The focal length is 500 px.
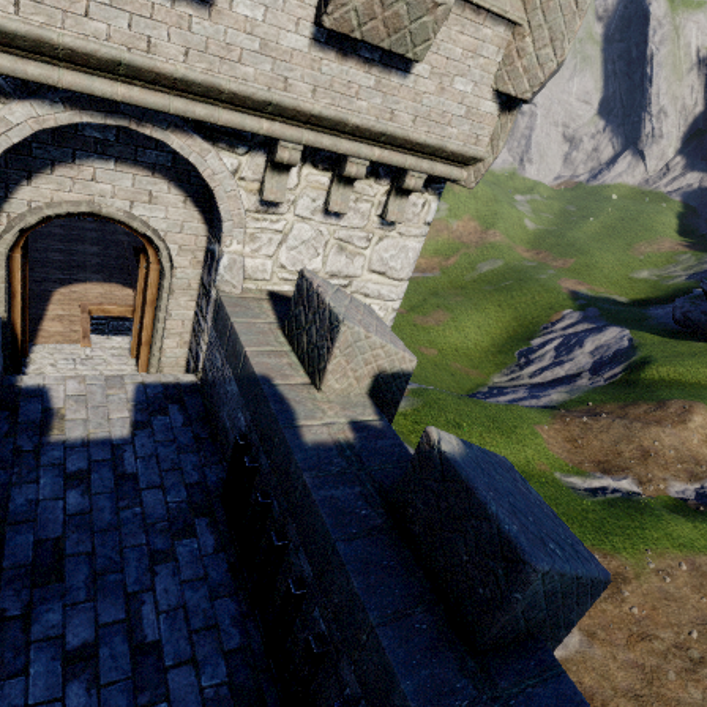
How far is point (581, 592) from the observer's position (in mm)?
3871

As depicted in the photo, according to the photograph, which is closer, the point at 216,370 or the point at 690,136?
the point at 216,370

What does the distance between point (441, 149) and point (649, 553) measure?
2159 cm

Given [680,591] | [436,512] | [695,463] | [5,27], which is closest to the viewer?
[436,512]

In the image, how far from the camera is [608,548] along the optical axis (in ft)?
72.0

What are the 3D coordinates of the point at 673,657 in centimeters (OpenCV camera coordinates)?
(1109, 1052, 1811)

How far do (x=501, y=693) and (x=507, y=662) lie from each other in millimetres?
246

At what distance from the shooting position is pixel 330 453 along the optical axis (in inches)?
198

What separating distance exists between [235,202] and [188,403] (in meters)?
3.05

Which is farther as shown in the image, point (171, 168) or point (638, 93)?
point (638, 93)

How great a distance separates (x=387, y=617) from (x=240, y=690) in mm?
1899

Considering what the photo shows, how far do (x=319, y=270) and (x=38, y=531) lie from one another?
4.99 m

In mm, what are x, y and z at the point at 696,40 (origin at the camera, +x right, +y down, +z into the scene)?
(52305, -47942, 76395)

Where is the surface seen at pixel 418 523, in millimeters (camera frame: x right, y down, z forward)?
(535, 1388, 4218)

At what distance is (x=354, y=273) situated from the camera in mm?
8298

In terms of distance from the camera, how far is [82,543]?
5288 millimetres

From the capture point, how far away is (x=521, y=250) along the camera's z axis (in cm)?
6664

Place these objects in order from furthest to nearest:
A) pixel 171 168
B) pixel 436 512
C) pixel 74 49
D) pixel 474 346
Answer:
1. pixel 474 346
2. pixel 171 168
3. pixel 74 49
4. pixel 436 512

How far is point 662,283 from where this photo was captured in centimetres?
5757

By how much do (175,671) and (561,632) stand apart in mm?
3347

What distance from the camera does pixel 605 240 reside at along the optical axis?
67.0 meters

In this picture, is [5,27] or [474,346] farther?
[474,346]

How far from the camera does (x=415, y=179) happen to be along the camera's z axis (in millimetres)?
7364
